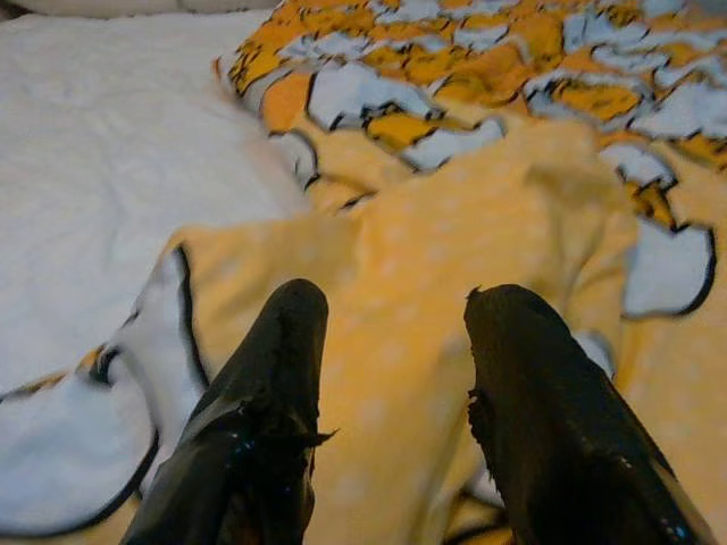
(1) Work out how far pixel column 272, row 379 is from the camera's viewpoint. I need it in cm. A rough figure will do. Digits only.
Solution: 7
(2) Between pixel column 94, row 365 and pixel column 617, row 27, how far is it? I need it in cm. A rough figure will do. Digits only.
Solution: 98
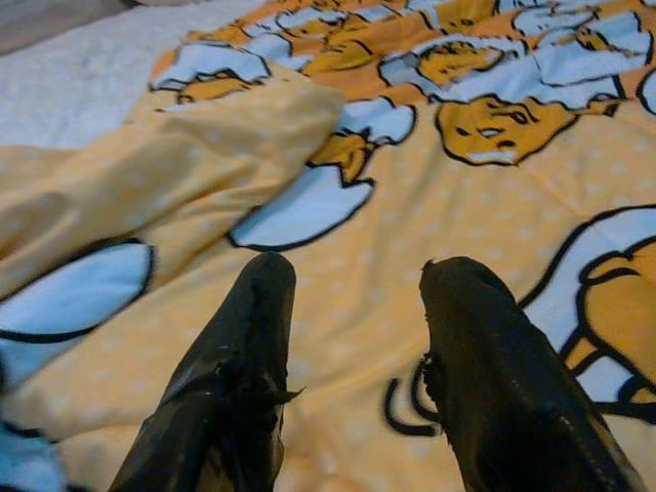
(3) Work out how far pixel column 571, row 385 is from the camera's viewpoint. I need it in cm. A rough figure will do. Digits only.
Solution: 6
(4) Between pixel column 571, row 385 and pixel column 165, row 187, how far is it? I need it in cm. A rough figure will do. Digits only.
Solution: 32
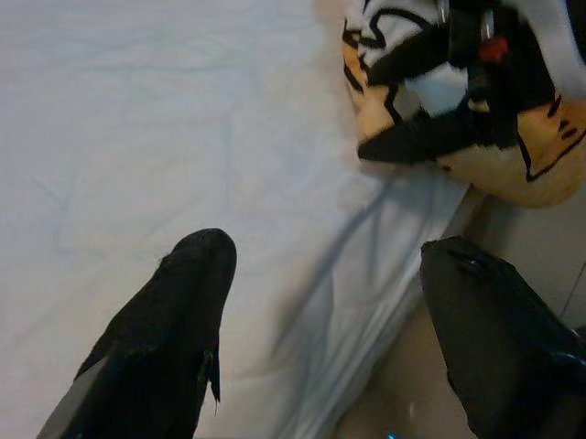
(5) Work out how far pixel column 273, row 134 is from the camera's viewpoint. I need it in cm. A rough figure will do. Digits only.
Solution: 28
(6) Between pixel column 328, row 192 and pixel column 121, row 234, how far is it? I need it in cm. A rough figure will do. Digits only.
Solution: 14
